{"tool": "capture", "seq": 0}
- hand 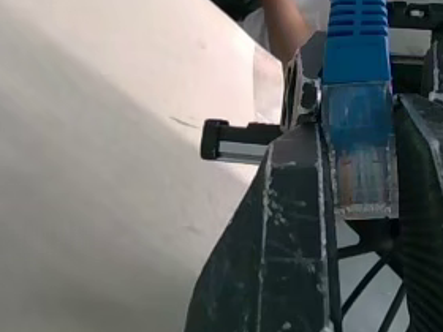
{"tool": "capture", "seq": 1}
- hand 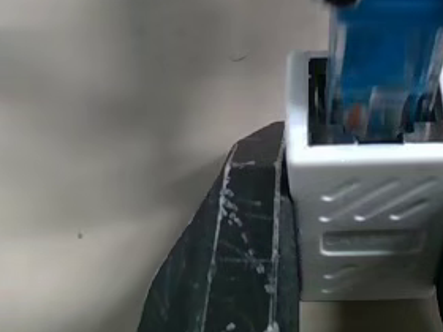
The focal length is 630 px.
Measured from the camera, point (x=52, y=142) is 11 centimeters away.
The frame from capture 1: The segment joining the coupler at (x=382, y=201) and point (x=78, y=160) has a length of 6 centimeters.
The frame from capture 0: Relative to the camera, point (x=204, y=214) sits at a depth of 34 centimeters.
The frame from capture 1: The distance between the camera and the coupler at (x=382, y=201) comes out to 7 centimeters.
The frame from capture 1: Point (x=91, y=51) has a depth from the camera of 13 centimeters.
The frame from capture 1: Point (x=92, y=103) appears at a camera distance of 12 centimeters.
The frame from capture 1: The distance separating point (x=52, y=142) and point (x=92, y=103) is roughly 1 centimeter.
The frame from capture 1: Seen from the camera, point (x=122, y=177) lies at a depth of 11 centimeters.
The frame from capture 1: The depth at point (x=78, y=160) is 11 centimeters.
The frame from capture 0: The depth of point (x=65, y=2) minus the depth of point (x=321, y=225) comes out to 34 centimeters.
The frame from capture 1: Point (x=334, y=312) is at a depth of 9 centimeters.
